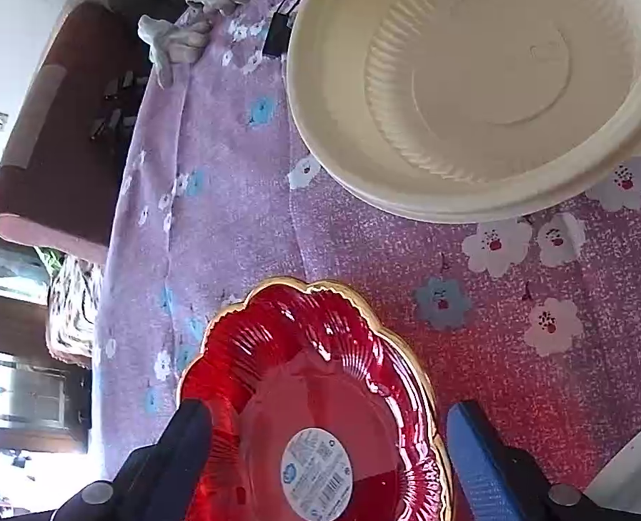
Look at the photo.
Seen from the camera, the spot at pixel (125,351) lies at a depth of 13.7 in.
Measured in 3D, the distance from the spot at pixel (510,324) to the spot at pixel (125,351) is 12.6 in.
The segment joining the spot at pixel (557,47) and the spot at pixel (27,294) has a length of 137.2 in.
The camera depth at the spot at pixel (27,294) is 108.4 in.
The camera's distance to the spot at pixel (116,15) is greater than its distance to the spot at pixel (253,477) by 49.9 in.
